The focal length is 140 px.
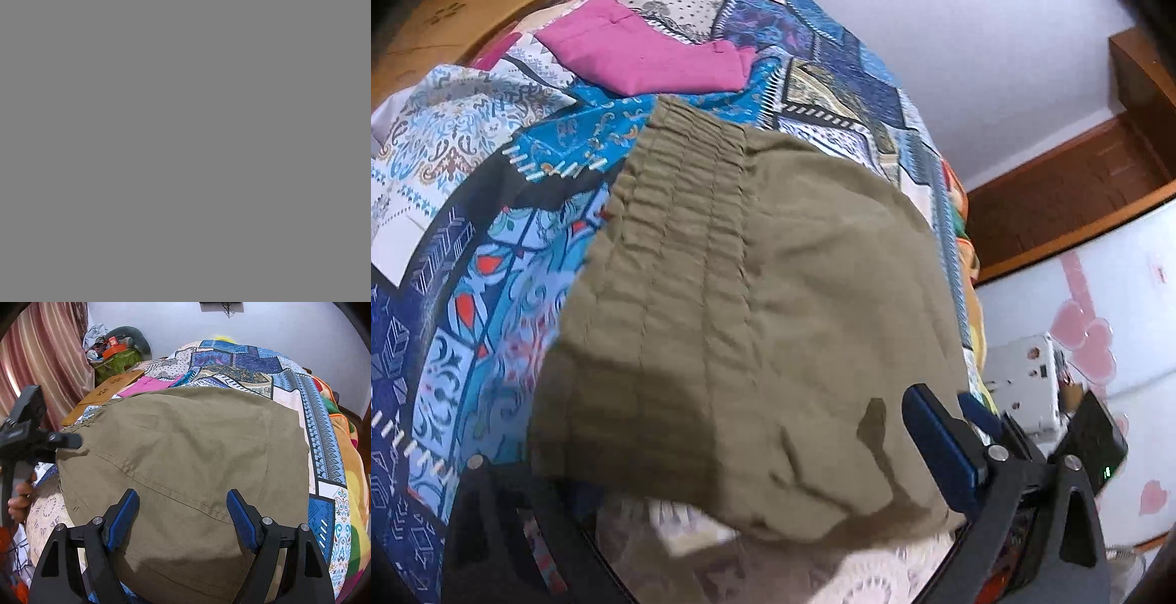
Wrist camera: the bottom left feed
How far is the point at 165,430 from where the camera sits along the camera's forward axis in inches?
6.78

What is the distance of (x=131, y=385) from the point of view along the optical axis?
52.0 centimetres

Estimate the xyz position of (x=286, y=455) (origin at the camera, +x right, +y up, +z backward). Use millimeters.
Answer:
(130, 0, -143)

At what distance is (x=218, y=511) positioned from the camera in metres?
0.11

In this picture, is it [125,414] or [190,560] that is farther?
[125,414]

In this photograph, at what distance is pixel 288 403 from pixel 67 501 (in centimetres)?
44.2

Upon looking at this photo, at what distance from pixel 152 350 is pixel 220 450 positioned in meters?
1.75

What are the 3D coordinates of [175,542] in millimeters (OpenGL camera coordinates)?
(-4, -65, -94)

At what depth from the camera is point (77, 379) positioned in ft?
3.75

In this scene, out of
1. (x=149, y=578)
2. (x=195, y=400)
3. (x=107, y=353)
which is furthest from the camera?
(x=107, y=353)

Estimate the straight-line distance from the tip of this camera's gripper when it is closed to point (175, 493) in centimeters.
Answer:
0.8

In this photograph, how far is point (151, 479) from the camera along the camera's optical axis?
134 millimetres

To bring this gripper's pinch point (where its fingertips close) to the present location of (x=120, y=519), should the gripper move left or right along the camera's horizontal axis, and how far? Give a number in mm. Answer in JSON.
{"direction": "left", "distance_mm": 39}

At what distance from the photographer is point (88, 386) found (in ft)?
4.14

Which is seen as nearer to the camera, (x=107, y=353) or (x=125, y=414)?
(x=125, y=414)

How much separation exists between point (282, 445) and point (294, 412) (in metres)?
0.12

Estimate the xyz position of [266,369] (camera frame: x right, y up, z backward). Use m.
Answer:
(0.314, 0.316, -0.387)

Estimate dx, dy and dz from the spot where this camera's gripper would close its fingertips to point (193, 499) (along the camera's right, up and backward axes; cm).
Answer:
(0.9, -0.1, 1.0)

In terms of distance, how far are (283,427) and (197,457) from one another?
0.499 ft

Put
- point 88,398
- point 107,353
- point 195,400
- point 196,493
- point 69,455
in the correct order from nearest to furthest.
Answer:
point 196,493 → point 69,455 → point 195,400 → point 88,398 → point 107,353

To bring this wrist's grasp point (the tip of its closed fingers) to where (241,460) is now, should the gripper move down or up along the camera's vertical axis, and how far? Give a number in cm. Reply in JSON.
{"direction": "up", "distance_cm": 3.2}

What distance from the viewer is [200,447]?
6.00 inches

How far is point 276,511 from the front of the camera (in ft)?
0.34

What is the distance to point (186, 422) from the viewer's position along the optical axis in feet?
0.58

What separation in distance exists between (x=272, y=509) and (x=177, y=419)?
0.15 metres

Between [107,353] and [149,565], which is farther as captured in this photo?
[107,353]

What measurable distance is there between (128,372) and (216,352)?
2.285ft
